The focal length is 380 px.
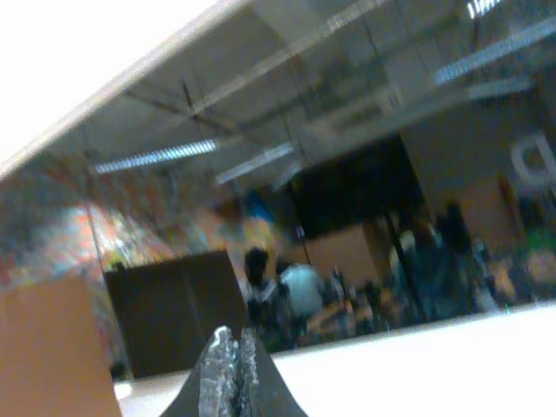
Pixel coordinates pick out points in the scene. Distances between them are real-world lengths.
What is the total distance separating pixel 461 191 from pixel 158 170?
2.62 metres

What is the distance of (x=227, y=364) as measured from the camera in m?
0.07

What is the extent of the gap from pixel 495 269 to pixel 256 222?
221.8 cm

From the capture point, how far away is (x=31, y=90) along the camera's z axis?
1.34m

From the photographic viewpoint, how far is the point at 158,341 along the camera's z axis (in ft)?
4.31

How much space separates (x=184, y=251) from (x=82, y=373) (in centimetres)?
257.8

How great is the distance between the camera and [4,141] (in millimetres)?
1396

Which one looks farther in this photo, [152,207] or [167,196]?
[167,196]

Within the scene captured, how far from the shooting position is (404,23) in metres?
2.65

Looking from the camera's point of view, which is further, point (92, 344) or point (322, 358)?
point (92, 344)

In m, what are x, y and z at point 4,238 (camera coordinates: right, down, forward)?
(-1.782, 0.193, 2.262)

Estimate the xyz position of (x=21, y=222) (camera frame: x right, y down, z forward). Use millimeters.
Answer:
(-1751, 99, 2388)

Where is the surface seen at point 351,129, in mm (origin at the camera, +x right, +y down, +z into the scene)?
(598, -656, 3182)

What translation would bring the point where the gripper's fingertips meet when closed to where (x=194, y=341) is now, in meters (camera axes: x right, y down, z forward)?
(-0.322, 0.488, 1.359)

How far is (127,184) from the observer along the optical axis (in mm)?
3275

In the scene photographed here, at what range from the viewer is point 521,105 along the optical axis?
251.5 cm

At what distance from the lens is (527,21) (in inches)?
99.23

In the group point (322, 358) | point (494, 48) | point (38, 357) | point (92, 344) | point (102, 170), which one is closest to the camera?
point (322, 358)

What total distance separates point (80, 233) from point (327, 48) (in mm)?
2300

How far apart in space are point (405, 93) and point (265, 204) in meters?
1.67

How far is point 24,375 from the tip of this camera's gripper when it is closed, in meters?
1.15

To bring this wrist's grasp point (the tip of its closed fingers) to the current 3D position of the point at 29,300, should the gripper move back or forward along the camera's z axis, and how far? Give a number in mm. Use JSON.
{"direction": "forward", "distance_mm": 897}

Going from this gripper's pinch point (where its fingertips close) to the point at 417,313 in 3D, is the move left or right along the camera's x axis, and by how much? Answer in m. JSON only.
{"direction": "right", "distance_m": 0.750}

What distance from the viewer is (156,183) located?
3.59 meters

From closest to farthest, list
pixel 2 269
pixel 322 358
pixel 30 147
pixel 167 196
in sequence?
pixel 322 358 → pixel 30 147 → pixel 2 269 → pixel 167 196

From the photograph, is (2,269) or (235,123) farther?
(235,123)

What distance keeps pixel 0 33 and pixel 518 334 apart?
194.5 centimetres
